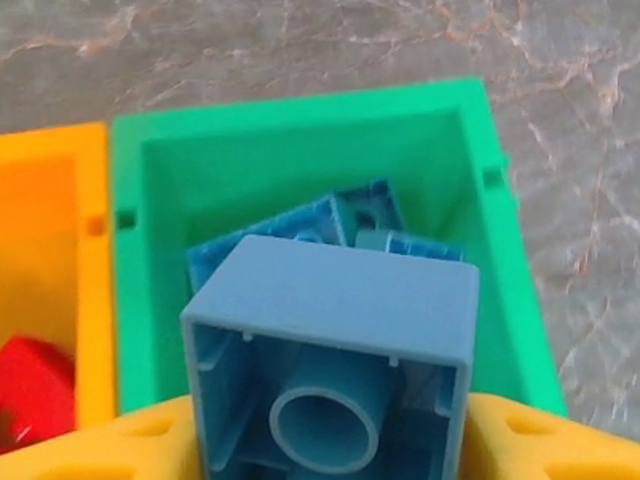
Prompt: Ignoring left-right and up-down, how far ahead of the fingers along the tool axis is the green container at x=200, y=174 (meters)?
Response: 0.127

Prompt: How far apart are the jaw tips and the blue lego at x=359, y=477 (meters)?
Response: 0.014

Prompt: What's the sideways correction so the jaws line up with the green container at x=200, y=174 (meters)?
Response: left 0.047

